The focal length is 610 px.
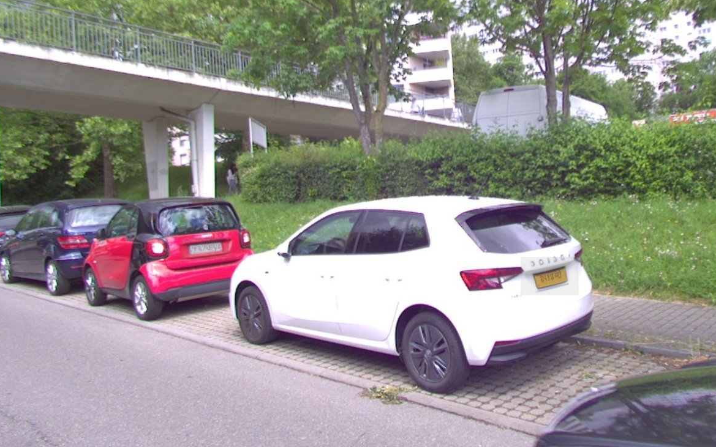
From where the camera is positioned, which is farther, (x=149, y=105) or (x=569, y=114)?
(x=149, y=105)

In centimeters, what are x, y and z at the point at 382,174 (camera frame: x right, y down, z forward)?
(61, -112, 1432)

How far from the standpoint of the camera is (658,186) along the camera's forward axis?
33.5ft

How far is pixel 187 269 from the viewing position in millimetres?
8424

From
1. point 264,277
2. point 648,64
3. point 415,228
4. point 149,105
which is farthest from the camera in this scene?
point 149,105

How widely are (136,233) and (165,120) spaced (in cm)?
1761

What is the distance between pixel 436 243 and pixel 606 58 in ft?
31.0

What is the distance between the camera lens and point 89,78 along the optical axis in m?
19.6

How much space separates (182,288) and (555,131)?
7230 mm

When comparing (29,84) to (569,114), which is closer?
(569,114)

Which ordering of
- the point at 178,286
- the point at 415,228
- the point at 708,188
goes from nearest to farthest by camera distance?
the point at 415,228 → the point at 178,286 → the point at 708,188

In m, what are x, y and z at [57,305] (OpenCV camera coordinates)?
(-4.60, 1.22, 10.13)

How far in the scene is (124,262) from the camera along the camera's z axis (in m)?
8.68

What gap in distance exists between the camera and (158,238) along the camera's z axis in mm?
8211

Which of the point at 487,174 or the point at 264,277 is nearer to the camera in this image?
the point at 264,277

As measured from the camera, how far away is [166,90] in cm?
2145

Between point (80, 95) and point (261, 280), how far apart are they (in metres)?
16.4

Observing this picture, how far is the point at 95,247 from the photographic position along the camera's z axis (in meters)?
9.66

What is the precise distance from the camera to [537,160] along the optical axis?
38.6ft

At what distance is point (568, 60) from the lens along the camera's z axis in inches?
463

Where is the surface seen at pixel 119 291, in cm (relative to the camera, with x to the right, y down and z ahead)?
(-334, 93, 919)

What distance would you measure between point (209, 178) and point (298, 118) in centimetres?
519

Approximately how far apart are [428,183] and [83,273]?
705 cm
